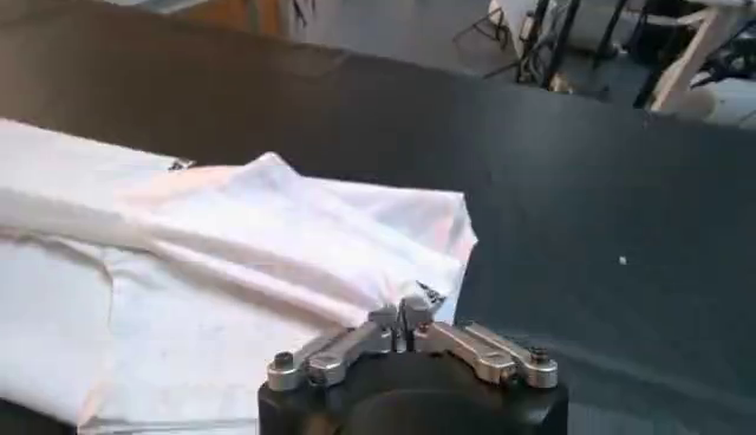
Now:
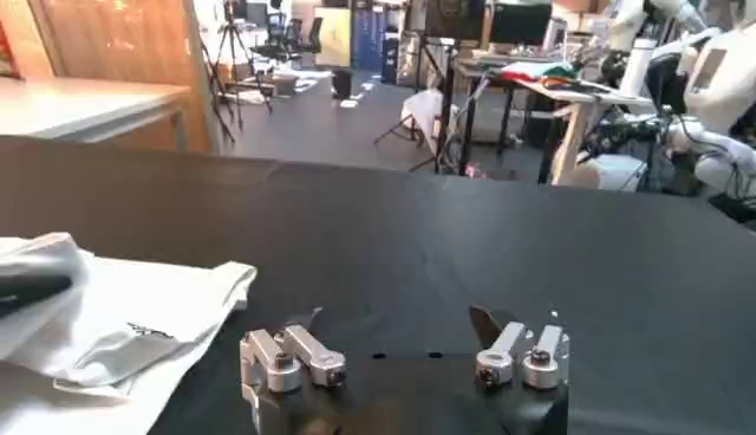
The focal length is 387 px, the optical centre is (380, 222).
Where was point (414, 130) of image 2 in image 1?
[500, 28]
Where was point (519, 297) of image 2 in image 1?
[584, 237]
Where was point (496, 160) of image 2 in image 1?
[590, 73]
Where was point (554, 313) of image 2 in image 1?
[623, 260]
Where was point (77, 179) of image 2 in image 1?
[148, 53]
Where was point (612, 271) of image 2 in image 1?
[703, 225]
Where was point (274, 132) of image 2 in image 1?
[348, 17]
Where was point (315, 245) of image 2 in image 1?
[373, 150]
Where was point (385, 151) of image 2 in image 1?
[465, 51]
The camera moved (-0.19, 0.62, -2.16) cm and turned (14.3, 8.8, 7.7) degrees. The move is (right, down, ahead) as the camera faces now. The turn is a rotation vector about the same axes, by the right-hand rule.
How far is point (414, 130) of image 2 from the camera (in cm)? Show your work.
In image 1: (500, 28)
Lens distortion: small
Without the rotation = (500, 28) rotated by (-14.3, -8.8, -7.7) degrees = (412, 132)
Parallax in x = 412 - 414 = -2 px, too small to triangulate
Estimated depth ≈ 356.6 cm
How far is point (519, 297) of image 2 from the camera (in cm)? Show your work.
In image 1: (584, 237)
Lens distortion: small
Without the rotation = (584, 237) rotated by (-14.3, -8.8, -7.7) degrees = (525, 309)
Parallax in y = 309 - 297 = 12 px
Pixels from centre = 309 - 222 = 87 px
Depth = (focal length * move down - pixels from centre * move ahead) / parallax = (387 * 0.62 - 87 * (-2.16)) / 12 = (239.94 - (-187.92)) / 12 = 427.86 / 12 = 35.7 cm
